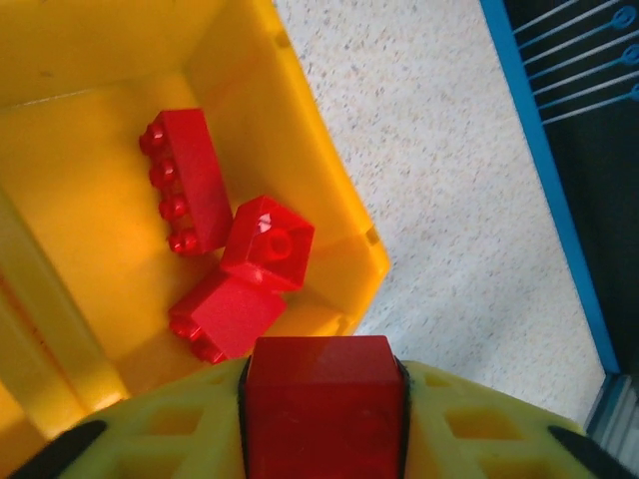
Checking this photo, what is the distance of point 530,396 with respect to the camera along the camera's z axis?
37.9 cm

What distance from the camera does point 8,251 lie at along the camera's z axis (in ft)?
0.315

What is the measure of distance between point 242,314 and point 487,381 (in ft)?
0.861

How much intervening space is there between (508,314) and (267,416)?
13.81 inches

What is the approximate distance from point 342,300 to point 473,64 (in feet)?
0.998

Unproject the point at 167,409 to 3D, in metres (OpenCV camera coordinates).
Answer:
(-0.027, 0.031, 0.069)

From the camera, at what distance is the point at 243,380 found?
0.252 feet

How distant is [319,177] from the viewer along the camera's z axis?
0.165m

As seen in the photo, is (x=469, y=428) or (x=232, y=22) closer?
(x=469, y=428)

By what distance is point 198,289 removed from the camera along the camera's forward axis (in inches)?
7.31

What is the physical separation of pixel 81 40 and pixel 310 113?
0.280ft

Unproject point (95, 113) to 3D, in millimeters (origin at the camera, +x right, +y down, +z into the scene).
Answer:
(-103, -58, 177)

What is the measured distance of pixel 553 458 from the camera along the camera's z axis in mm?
54

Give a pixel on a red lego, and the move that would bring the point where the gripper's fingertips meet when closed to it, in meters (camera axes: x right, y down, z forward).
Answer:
[321, 419], offset (-0.001, 0.003, -0.014)

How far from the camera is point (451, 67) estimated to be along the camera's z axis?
1.161ft

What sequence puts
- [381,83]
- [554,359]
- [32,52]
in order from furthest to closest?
[554,359] > [381,83] > [32,52]

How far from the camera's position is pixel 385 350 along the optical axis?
0.297 ft

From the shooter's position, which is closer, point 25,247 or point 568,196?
point 25,247
